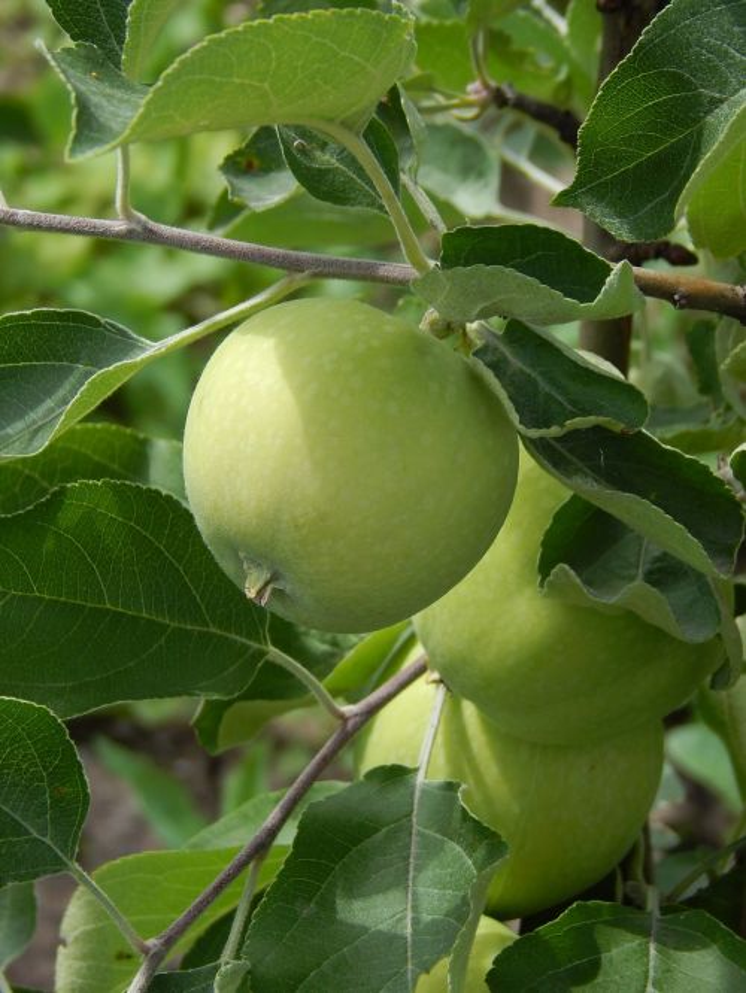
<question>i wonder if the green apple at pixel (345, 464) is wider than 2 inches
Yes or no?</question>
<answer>Yes</answer>
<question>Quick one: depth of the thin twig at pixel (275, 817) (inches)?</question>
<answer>21.1</answer>
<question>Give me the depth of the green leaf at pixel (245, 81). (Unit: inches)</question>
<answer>16.1</answer>
